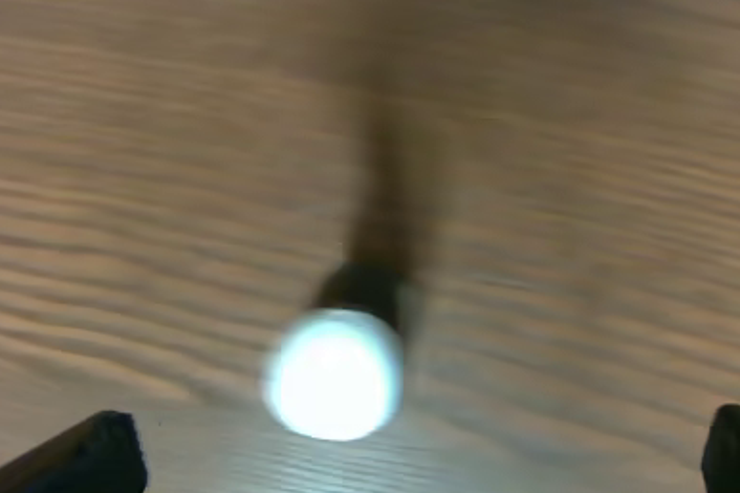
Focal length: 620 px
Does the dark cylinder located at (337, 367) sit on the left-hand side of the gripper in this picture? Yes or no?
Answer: yes
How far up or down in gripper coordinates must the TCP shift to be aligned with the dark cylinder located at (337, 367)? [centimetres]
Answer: Move the gripper 2.3 cm down.
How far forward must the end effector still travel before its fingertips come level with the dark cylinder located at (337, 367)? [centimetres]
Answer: 4.5 cm or so.
